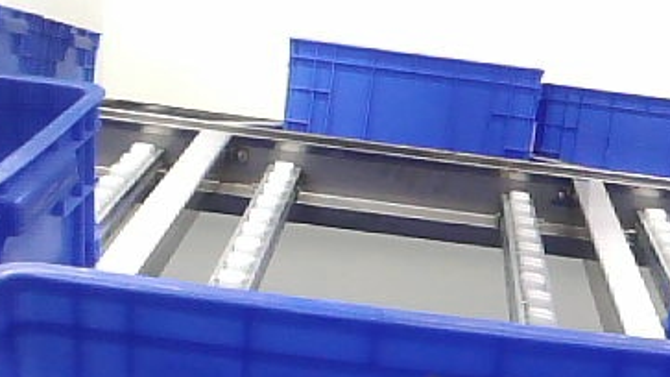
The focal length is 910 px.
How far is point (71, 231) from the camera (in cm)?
76.8
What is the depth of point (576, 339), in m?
0.498
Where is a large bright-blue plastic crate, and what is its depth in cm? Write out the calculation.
Location: (347, 89)
Opposite edges: (290, 84), (534, 115)
Apparent size = √((534 - 290)² + (115 - 84)²) = 246 px
True size ≈ 41.4 cm
Distance = focal length × true size / apparent size = 910 × 41.4 / 246 = 153.1 cm
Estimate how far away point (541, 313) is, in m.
0.878
